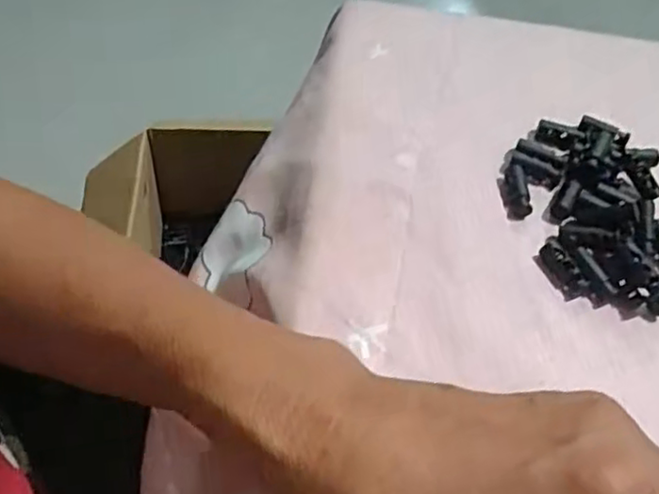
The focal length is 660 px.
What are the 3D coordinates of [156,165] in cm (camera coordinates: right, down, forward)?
(-21.7, -10.3, 82.4)

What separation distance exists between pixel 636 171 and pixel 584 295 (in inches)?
3.02

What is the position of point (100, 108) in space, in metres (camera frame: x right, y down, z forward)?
(-0.355, -0.214, 1.014)

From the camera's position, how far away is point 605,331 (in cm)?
26.4

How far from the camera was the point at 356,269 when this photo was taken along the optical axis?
27.0cm

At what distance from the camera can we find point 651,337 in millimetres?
263

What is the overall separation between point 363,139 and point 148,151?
550mm

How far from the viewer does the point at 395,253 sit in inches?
10.94

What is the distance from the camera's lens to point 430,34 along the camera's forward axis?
0.348m

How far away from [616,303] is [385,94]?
0.146 metres

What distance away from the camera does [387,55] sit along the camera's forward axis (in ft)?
1.155

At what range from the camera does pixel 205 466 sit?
0.895 feet

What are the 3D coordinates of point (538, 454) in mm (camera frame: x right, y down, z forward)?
(51, 51, 161)

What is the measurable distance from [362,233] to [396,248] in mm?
16

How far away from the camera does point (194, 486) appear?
0.269 metres

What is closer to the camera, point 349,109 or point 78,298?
point 78,298

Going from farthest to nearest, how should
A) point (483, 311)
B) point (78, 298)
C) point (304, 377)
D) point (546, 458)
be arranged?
point (483, 311) > point (78, 298) > point (304, 377) > point (546, 458)

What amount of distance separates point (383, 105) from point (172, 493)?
20.1cm

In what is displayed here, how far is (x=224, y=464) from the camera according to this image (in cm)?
27.2

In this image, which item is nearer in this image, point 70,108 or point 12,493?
point 12,493

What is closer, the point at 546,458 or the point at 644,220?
the point at 546,458

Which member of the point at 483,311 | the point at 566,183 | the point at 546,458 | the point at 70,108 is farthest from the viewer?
the point at 70,108

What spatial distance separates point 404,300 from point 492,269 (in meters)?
0.043
